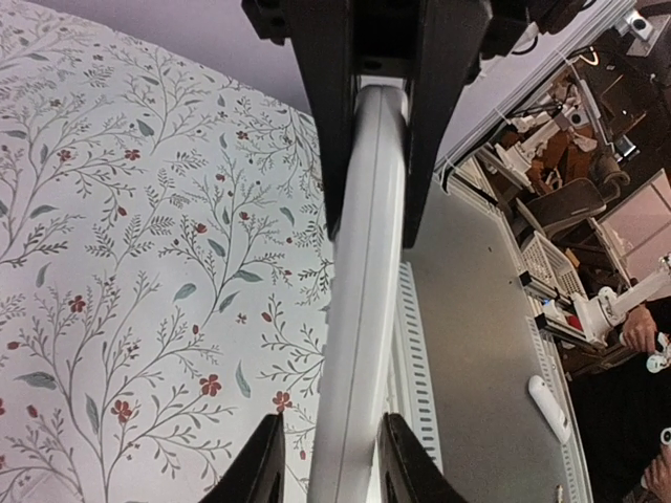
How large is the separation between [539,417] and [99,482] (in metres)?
0.597

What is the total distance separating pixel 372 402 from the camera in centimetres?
8.0

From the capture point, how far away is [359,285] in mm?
87

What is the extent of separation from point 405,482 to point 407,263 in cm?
44.5

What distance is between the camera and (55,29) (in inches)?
14.11

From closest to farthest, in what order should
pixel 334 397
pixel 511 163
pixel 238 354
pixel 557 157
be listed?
pixel 334 397 < pixel 238 354 < pixel 511 163 < pixel 557 157

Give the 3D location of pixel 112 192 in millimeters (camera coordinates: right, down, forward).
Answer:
(-210, -51, 296)

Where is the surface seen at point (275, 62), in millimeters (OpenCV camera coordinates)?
(-99, -318, 560)

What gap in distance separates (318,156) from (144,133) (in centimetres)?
26.0

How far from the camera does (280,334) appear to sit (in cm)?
31.9

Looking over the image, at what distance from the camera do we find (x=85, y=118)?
31.9 cm

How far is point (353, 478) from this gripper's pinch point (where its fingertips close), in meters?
0.018

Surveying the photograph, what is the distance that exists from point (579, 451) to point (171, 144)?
84.1cm

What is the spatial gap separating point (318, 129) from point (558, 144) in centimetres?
454.1

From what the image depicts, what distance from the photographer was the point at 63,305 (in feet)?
0.711

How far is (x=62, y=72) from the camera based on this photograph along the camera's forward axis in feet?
1.080

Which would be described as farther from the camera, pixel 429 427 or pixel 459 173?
pixel 459 173

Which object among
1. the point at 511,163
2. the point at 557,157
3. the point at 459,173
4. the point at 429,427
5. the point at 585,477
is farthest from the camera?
the point at 557,157

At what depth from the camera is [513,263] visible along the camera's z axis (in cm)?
75.1

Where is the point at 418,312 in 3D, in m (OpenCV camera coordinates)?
(0.112, 0.086, 0.447)

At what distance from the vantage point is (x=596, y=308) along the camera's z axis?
2.560ft

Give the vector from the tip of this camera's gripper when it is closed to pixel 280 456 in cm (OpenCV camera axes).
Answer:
(-1.6, 1.1, 0.2)

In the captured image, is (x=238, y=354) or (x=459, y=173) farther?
(x=459, y=173)

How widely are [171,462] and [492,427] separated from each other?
1.286 feet

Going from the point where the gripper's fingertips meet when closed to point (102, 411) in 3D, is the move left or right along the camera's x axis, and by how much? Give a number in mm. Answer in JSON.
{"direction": "left", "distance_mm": 160}

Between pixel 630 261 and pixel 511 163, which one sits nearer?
pixel 511 163

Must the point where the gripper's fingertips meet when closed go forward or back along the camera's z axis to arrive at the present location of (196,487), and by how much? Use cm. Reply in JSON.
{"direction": "forward", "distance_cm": 10.8}
